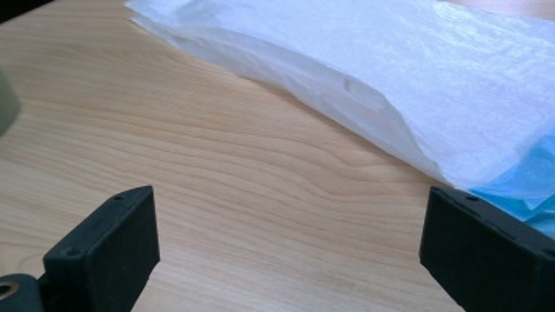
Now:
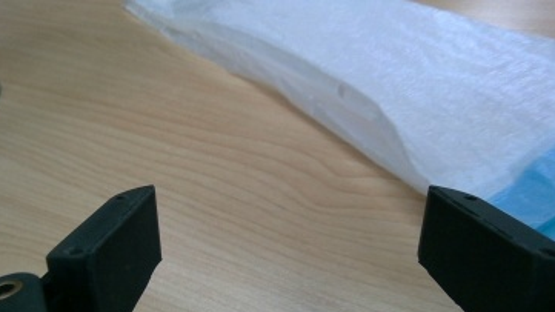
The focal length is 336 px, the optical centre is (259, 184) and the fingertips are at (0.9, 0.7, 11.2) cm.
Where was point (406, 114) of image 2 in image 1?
[411, 103]
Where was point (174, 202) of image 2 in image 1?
[193, 198]
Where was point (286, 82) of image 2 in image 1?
[293, 80]
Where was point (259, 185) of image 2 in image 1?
[273, 178]
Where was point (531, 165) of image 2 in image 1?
[536, 143]
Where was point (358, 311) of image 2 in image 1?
[377, 289]
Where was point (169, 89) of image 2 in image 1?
[180, 95]
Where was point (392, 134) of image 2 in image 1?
[399, 123]
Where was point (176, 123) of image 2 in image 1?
[189, 126]
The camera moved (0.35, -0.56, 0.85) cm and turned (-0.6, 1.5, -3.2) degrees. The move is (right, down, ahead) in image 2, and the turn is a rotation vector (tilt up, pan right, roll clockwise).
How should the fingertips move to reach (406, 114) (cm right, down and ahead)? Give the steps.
Match in image 1: (411, 103)
Lens distortion: small
Corrected for the turn = (411, 103) rotated by (0.6, -1.5, 3.2) degrees = (405, 109)
Disparity in y = 109 - 114 = -5 px, too small to triangulate
Depth by eye: about 22.1 cm
Right of the camera = (x - centre x) * depth / focal length = (406 - 259) * 22.1 / 336 = 9.7 cm
Down from the camera = (y - centre y) * depth / focal length = (114 - 184) * 22.1 / 336 = -4.6 cm
Offset = (right, down, depth) - fingertips = (9.7, -4.6, 22.1) - (0.9, 0.7, 11.2) = (8.8, -5.3, 10.9) cm
Between the fingers? no
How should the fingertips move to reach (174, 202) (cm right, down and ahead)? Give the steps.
Match in image 1: (193, 198)
Lens distortion: small
Corrected for the turn = (193, 198) rotated by (0.6, -1.5, 3.2) degrees = (183, 191)
Disparity in y = 191 - 202 = -11 px
Pixels from centre = 191 - 184 = 7 px
Depth = (focal length * move down - pixels from centre * move ahead) / disparity = (336 * (-0.56) - 7 * 0.85) / (-11) = (-188.16 - 5.95) / (-11) = -194.11 / (-11) = 17.6 cm
Right of the camera = (x - centre x) * depth / focal length = (174 - 259) * 17.6 / 336 = -4.5 cm
Down from the camera = (y - centre y) * depth / focal length = (202 - 184) * 17.6 / 336 = 0.9 cm
Offset = (right, down, depth) - fingertips = (-4.5, 0.9, 17.6) - (0.9, 0.7, 11.2) = (-5.4, 0.2, 6.4) cm
Between the fingers? no
